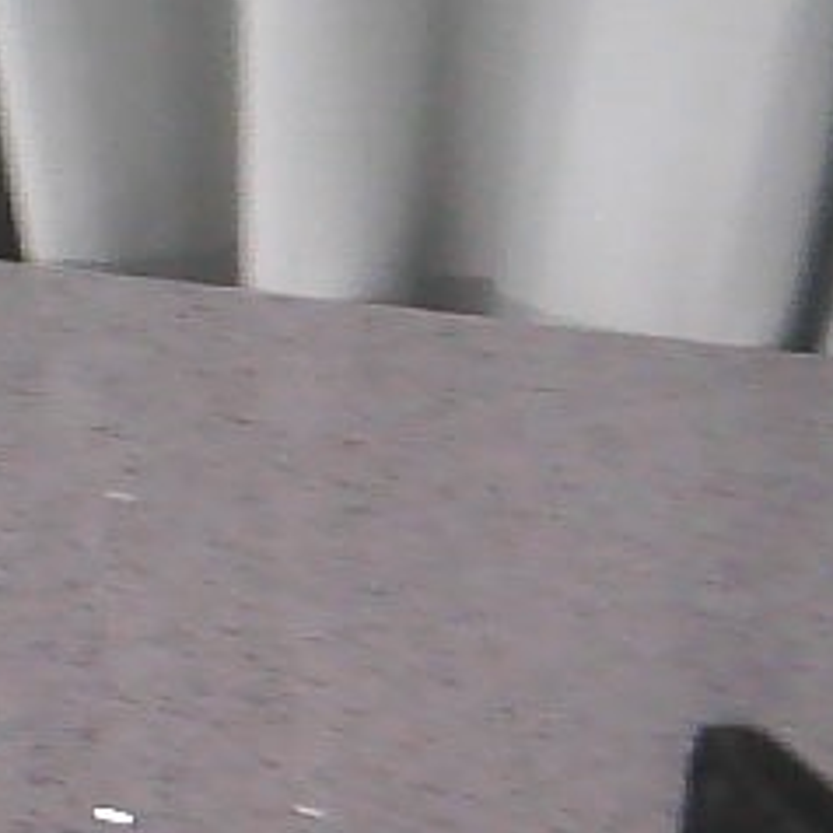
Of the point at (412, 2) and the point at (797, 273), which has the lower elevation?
The point at (797, 273)

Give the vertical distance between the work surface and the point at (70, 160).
About 0.05 metres

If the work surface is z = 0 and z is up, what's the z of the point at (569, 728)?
About 0.00 metres

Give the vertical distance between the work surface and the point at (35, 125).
About 0.06 metres

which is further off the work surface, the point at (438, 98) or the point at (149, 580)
The point at (438, 98)

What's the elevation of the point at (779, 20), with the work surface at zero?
About 0.13 metres

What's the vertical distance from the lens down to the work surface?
About 0.39 metres

